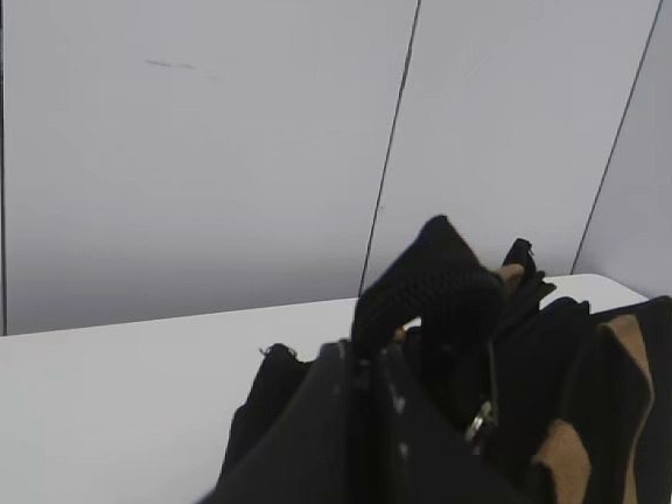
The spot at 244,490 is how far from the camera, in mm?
70 mm

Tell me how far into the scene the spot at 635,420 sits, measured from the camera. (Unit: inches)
10.6 in

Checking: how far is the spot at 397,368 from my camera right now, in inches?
4.1 in

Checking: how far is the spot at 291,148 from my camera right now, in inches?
24.9 in

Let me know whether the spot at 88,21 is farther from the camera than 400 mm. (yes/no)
yes

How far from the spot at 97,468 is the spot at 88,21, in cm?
36.3 cm

